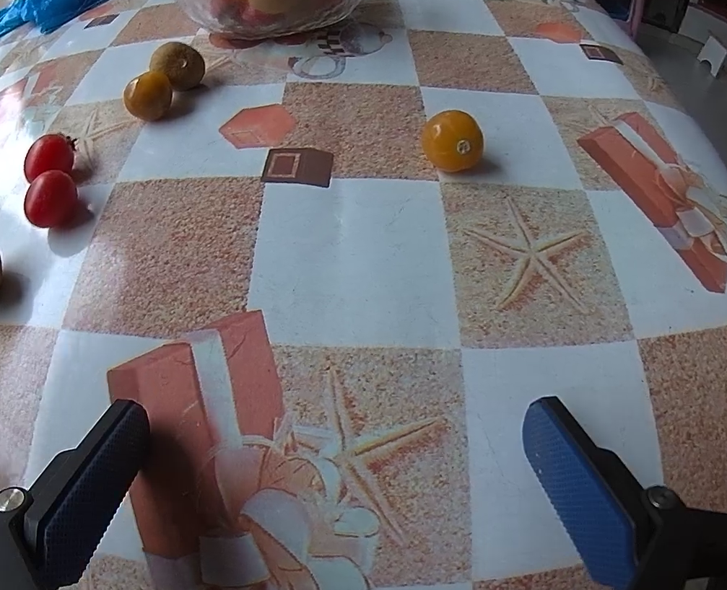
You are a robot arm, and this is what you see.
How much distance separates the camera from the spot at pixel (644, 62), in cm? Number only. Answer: 22.0
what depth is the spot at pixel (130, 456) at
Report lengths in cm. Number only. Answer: 9.3
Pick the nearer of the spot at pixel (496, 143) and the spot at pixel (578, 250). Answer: spot at pixel (578, 250)
